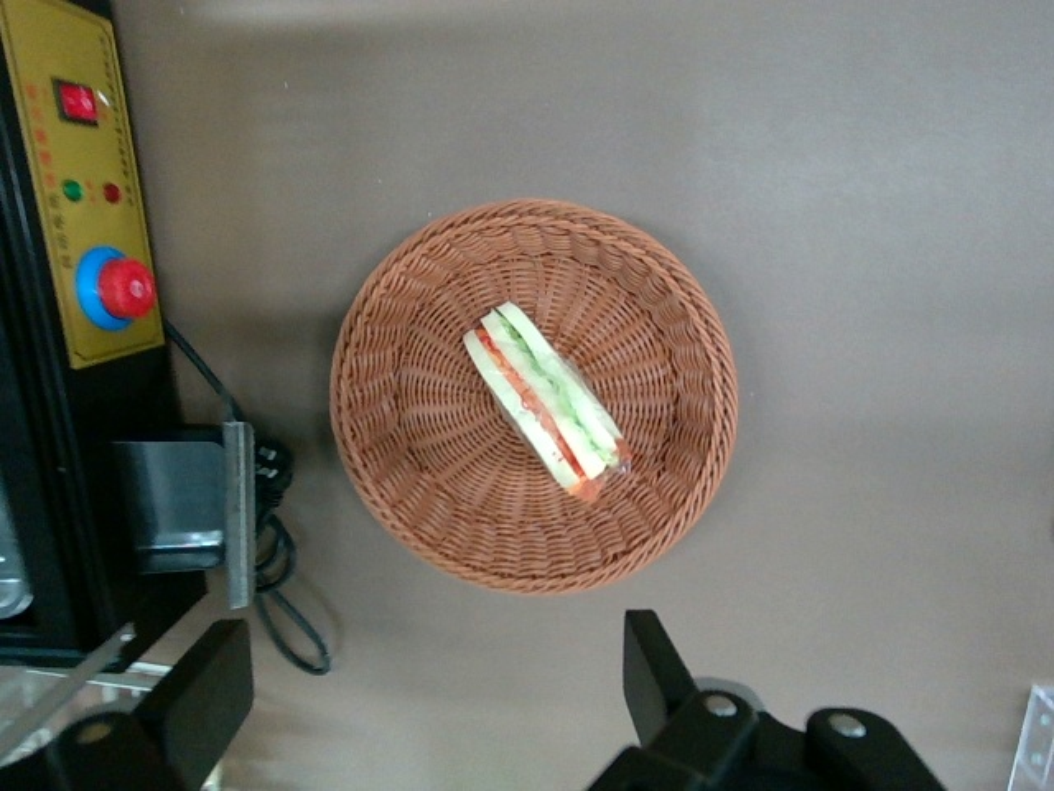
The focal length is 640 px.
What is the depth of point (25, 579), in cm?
44.8
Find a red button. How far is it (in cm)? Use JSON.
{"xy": [130, 289], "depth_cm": 44.1}
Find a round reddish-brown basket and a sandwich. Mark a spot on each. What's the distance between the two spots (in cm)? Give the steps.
Round reddish-brown basket: at (420, 455), depth ≈ 51.8 cm
Sandwich: at (547, 402), depth ≈ 41.1 cm
Offset in the image plane ≈ 10.9 cm
Depth offset = 51.8 - 41.1 = 10.7 cm
Straight-line distance = √(offset in the image plane² + depth offset²) = √(10.9² + 10.7²) = 15.3 cm
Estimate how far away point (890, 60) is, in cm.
42.6
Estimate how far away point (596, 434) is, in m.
0.398
